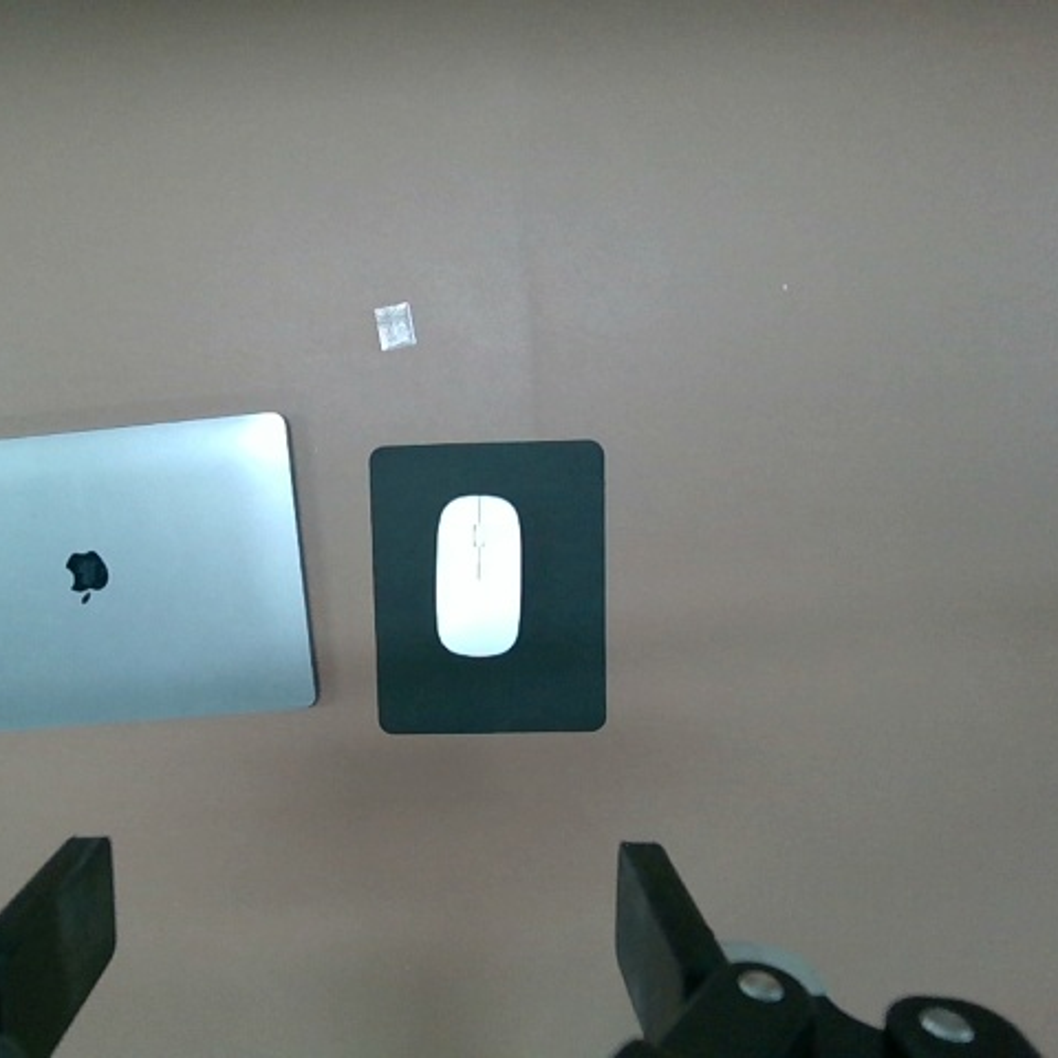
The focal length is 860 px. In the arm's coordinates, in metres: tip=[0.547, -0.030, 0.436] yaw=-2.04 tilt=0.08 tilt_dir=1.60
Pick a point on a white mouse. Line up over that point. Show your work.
White mouse: pixel (481, 530)
Going straight down, the gripper lands at: (450, 547)
Offset right in the image ≈ 0.022 m
Offset up in the image ≈ 0.012 m
Image right, in the arm's axes = (cos(yaw), sin(yaw)) = (cos(-2.04), sin(-2.04)) = (-0.452, -0.892)
Image up, in the arm's axes = (-sin(yaw), cos(yaw)) = (0.892, -0.452)
Move = offset right · image right + offset up · image up = 0.022 · (-0.452, -0.892) + 0.012 · (0.892, -0.452) = (0.001, -0.025) m
Goal = tip + move = (0.547, -0.030) + (0.001, -0.025) = (0.548, -0.055) m
Distance to move = √(0.001² + (-0.025)²) = 0.025 m
Lined up already (within 0.02 m)? 0.025 ≥ 0.02, so no
